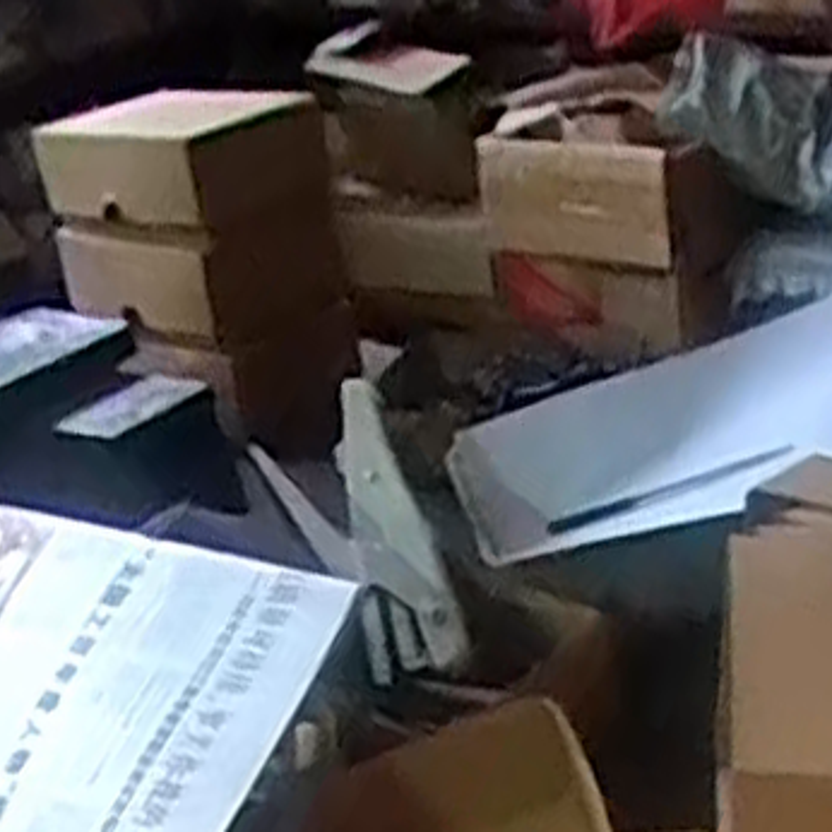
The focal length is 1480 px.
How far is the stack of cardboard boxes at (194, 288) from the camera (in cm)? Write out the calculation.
Edges: (282, 90), (284, 456)
True size ≈ 24.7 cm
Size in the image = √((284 − 282)² + (456 − 90)²) = 366 px
Depth = focal length × true size ÷ size in the image = 1480 × 24.7 ÷ 366 = 99.9 cm
